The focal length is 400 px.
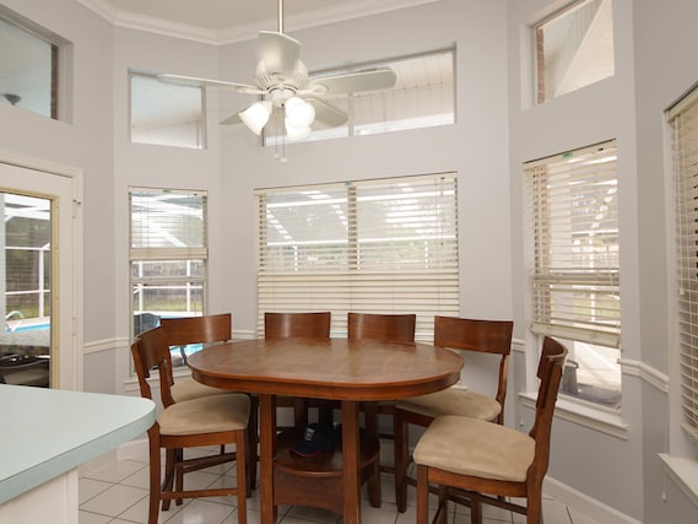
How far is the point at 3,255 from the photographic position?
248 cm

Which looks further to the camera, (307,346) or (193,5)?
(193,5)

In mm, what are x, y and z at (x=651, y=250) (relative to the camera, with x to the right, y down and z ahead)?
(1513, -55, 2012)

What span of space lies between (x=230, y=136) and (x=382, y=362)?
8.14ft

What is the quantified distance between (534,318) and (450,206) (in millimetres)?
990

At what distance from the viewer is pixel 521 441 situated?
1.86m

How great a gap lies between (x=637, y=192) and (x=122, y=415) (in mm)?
2491

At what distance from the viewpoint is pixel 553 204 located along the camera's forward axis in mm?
2586

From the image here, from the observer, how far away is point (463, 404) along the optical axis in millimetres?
2406

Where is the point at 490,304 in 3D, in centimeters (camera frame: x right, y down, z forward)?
(102, 31, 291)

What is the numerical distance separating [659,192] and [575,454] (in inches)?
62.0

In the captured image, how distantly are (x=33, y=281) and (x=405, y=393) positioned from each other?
8.37ft

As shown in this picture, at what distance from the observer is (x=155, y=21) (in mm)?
3285

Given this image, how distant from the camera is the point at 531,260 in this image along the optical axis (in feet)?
9.03

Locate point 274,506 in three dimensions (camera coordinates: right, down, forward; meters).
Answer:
(-0.41, 1.33, 2.17)

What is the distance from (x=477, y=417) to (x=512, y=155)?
1.78 metres

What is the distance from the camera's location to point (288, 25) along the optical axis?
338cm

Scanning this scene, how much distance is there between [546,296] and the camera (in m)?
2.68

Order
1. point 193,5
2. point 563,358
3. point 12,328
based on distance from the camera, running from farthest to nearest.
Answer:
point 193,5, point 12,328, point 563,358

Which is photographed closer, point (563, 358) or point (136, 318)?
point (563, 358)

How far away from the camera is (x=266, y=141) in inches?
140

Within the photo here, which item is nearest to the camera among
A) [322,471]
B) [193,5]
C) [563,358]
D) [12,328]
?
[563,358]

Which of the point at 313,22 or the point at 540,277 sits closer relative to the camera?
the point at 540,277
